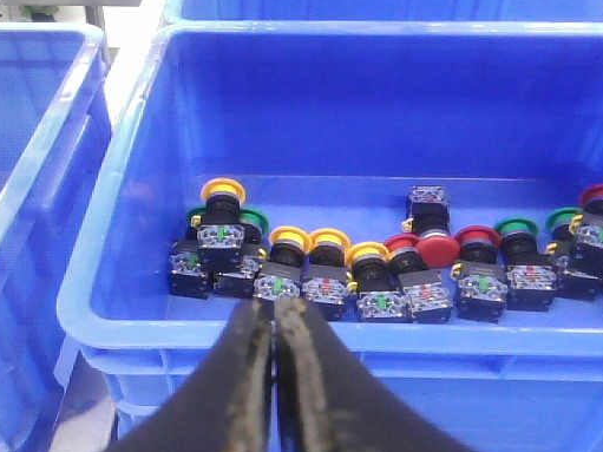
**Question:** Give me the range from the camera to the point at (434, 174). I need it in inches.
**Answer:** Its depth is about 23.5 inches.

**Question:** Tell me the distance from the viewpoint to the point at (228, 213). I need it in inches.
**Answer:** About 18.5 inches.

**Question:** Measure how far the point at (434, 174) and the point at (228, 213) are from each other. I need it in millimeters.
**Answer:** The distance is about 238 millimeters.

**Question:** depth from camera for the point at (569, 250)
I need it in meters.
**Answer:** 0.484 meters.

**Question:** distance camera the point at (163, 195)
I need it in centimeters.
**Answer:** The camera is 45.6 centimeters from the point at (163, 195).

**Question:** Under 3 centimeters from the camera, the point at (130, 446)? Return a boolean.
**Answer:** false

